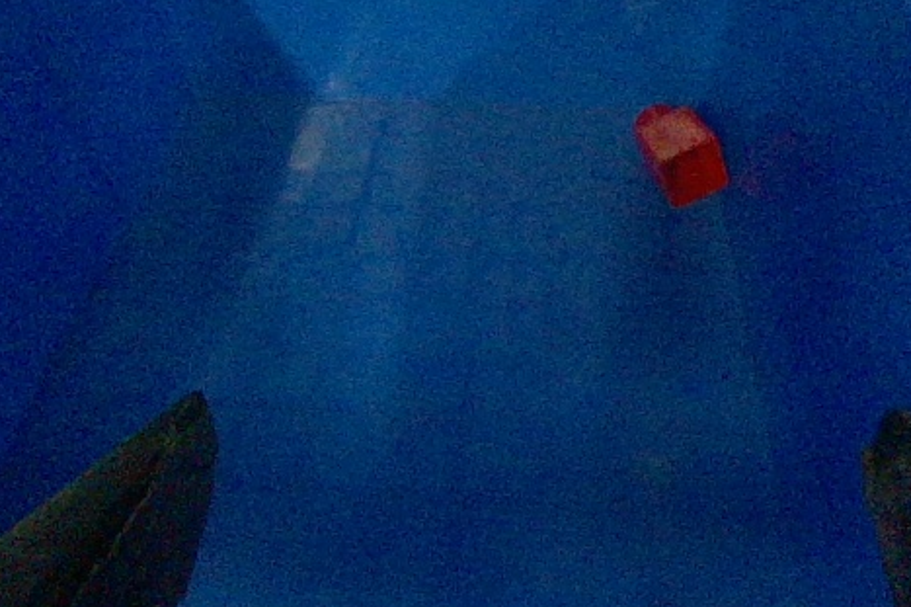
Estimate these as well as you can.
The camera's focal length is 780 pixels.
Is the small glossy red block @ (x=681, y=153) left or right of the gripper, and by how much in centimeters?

right by 9.5

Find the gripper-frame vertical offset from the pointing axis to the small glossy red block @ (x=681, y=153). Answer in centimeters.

down by 8.9

